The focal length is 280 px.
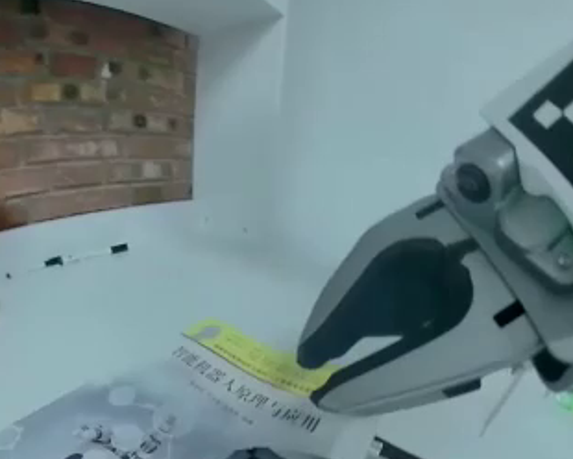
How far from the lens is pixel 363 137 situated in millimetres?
545

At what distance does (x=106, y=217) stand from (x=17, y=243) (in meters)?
0.179

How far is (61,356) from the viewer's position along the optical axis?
0.665 ft

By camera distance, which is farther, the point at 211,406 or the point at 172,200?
the point at 172,200

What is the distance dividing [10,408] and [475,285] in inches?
12.67

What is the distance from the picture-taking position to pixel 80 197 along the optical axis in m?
0.523

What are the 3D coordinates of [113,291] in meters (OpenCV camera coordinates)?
(-0.246, 0.078, 0.348)

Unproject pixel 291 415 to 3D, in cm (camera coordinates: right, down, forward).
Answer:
(0.6, 12.9, 16.8)

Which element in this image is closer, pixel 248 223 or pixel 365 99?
pixel 365 99

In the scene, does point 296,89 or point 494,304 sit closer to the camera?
point 494,304

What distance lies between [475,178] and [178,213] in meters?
0.655

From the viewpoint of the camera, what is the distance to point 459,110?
465 mm

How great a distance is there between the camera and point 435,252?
0.134 metres

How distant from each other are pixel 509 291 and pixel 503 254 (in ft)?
0.054

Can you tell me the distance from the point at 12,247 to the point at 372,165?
658mm

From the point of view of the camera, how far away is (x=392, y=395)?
0.095 metres

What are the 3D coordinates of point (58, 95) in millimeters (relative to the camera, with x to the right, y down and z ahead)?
(-422, -293, 448)

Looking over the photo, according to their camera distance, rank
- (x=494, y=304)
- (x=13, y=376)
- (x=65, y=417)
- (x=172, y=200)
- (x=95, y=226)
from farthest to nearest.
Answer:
(x=172, y=200)
(x=95, y=226)
(x=13, y=376)
(x=65, y=417)
(x=494, y=304)

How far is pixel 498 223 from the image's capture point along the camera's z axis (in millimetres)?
109

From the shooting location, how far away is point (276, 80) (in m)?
0.590

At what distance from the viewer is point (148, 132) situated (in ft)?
2.139

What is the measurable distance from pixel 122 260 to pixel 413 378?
1.694ft

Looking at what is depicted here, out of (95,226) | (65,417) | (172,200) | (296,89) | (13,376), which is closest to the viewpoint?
(65,417)
